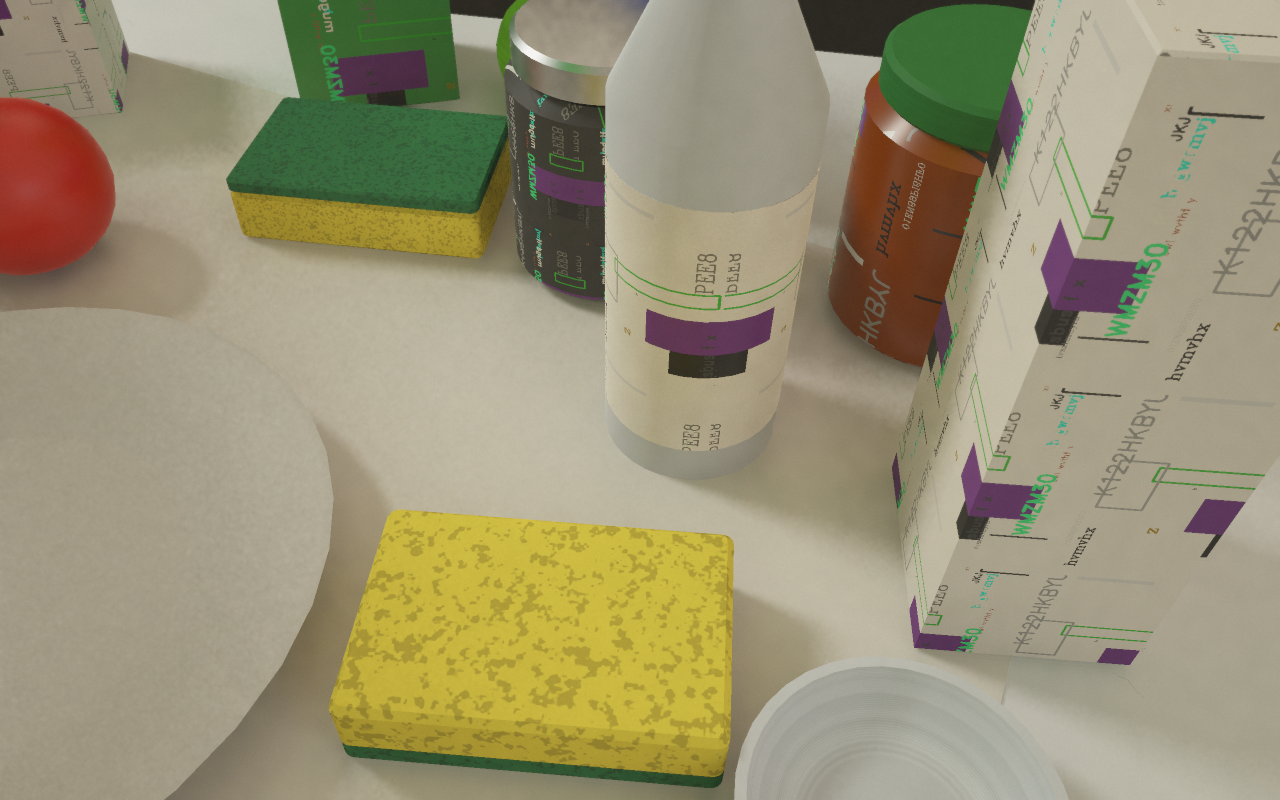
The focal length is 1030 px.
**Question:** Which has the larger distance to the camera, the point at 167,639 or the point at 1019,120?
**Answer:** The point at 167,639.

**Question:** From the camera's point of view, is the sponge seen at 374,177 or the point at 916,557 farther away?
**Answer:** The sponge seen at 374,177.

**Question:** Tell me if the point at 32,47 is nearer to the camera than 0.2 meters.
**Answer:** No.

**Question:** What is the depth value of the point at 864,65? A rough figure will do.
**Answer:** Around 0.56 meters.

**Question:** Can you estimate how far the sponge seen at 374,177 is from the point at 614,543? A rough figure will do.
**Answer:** Around 0.21 meters.

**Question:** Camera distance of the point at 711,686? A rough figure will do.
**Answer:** Around 0.27 meters.

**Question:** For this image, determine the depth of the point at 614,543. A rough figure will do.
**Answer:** Around 0.30 meters.

